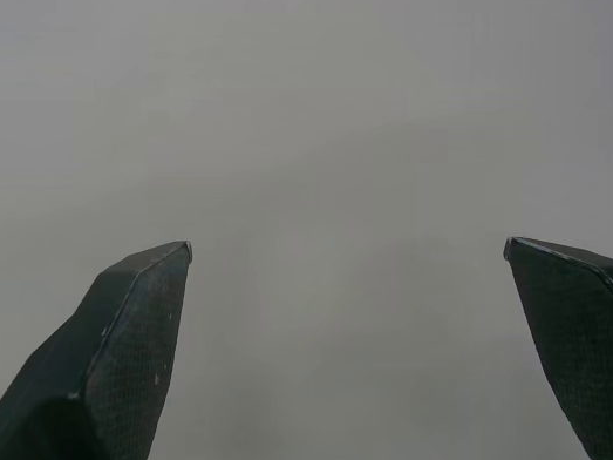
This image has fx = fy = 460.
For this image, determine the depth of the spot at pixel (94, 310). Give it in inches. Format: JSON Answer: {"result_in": 2.5}
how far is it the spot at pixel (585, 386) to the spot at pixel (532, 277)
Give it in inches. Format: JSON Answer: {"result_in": 0.9}
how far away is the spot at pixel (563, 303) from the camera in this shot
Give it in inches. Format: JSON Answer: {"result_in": 3.2}
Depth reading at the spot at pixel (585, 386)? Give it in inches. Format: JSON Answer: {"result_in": 3.0}
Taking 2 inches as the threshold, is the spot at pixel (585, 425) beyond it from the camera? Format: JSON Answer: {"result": true}
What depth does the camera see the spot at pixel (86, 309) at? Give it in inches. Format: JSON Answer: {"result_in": 2.5}
